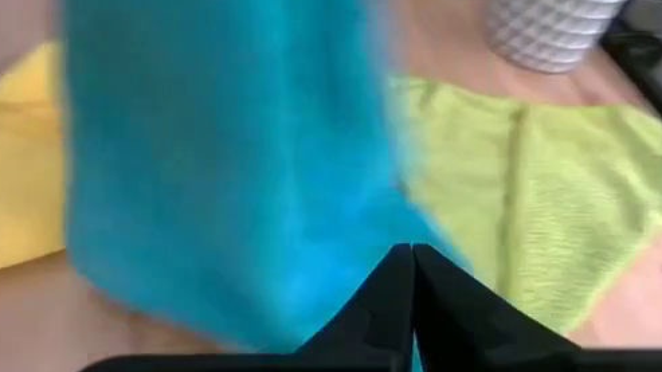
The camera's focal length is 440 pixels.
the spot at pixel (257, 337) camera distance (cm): 23.3
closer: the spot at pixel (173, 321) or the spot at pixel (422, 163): spot at pixel (173, 321)
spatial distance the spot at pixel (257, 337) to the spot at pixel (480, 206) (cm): 18.5
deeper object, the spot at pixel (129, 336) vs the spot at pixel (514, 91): spot at pixel (514, 91)
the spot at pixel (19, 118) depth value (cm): 28.9
